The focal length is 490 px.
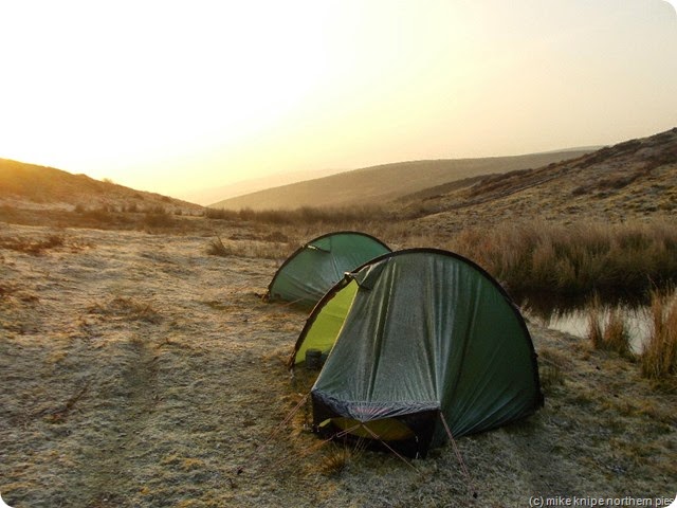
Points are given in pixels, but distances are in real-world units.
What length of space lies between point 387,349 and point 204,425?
2.13m

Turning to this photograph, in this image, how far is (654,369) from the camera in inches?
251

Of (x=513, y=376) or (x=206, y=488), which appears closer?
(x=206, y=488)

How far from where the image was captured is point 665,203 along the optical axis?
18.9m

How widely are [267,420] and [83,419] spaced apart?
1.93 m

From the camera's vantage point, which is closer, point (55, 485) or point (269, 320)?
point (55, 485)

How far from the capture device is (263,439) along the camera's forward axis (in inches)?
197

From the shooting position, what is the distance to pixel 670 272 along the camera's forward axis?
1197cm

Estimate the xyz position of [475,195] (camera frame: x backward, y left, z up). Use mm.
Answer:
(-35156, -9897, 4242)

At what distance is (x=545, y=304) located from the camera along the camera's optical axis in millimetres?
11156

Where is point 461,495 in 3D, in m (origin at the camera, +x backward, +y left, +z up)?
(-4.21, -1.07, -2.09)

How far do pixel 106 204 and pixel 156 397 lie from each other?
2829cm

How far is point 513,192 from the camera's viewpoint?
102ft

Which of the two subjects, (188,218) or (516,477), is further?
(188,218)

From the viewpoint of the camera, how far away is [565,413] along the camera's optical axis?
5.62m

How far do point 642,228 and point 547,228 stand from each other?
255cm

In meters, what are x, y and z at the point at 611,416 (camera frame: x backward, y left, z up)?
(-5.52, -3.10, -1.84)

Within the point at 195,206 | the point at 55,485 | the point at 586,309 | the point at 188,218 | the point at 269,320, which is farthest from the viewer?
the point at 195,206

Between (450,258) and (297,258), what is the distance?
5033 mm

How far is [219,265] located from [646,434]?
1170 cm

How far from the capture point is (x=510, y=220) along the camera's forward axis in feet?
72.6

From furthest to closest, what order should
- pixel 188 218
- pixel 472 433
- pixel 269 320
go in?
pixel 188 218 > pixel 269 320 > pixel 472 433

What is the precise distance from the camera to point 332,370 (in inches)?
209
